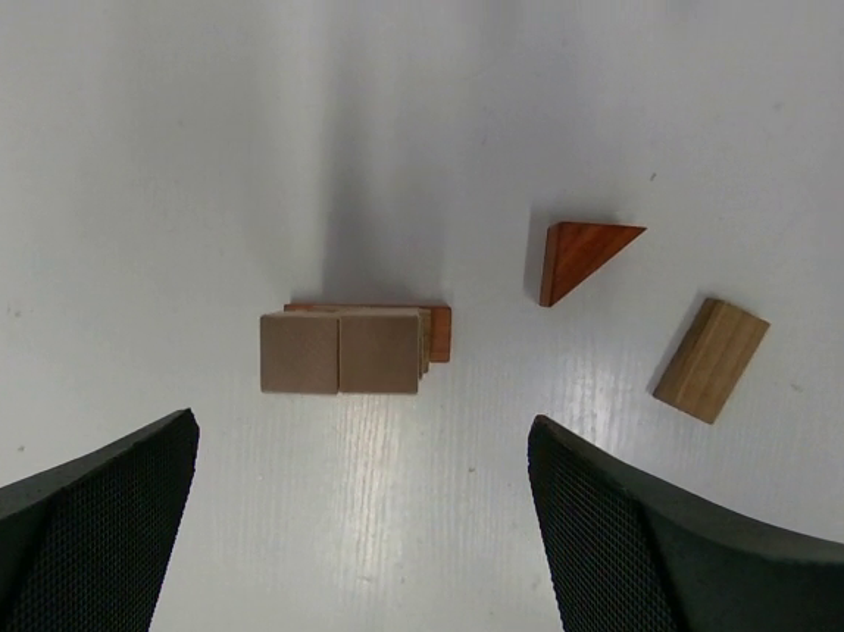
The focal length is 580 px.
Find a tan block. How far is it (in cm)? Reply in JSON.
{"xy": [297, 341], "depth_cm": 21.9}
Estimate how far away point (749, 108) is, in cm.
29.0
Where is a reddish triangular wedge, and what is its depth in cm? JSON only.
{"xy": [581, 249], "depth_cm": 27.8}
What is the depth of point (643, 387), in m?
0.313
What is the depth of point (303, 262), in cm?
31.9
